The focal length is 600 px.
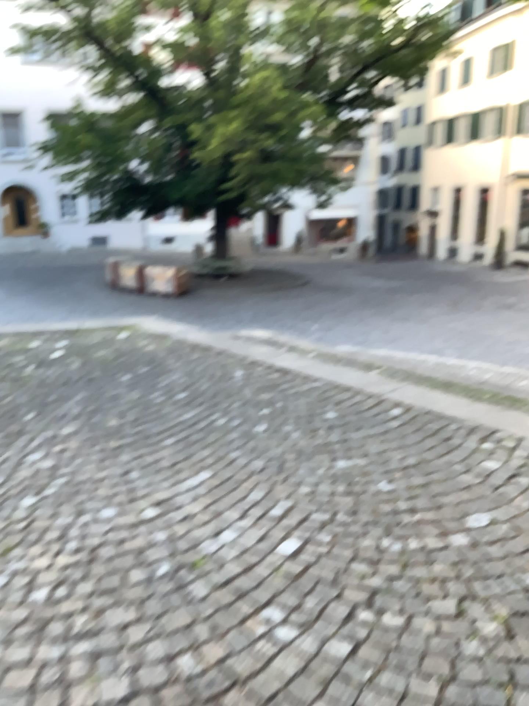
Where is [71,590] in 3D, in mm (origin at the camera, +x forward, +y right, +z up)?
(2023, -651, -831)

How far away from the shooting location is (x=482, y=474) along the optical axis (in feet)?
9.13

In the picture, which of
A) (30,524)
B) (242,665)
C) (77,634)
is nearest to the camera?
(242,665)

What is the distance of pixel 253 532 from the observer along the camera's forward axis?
2352 mm

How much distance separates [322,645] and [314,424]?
1.78 metres

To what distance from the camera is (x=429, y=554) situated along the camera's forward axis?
85.0 inches

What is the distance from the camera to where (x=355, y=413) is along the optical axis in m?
3.59

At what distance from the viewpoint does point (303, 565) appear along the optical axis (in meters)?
2.12

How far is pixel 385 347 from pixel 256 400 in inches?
49.9

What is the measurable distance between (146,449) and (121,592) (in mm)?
1225

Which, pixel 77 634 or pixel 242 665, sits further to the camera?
pixel 77 634

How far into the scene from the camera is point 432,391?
3.92 metres

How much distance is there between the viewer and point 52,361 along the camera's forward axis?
4723 mm

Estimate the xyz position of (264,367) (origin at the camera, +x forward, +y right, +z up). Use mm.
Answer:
(4562, 9, -165)

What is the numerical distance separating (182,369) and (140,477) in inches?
67.2

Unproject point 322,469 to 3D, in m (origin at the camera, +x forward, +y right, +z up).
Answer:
(2.89, 0.29, -0.60)

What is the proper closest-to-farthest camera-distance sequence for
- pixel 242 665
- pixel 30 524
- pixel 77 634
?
pixel 242 665, pixel 77 634, pixel 30 524

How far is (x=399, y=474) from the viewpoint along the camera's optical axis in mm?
2805

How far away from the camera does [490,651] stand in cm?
170

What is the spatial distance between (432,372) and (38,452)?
8.71 feet

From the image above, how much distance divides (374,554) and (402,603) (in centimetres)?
28

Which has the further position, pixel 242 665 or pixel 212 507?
pixel 212 507
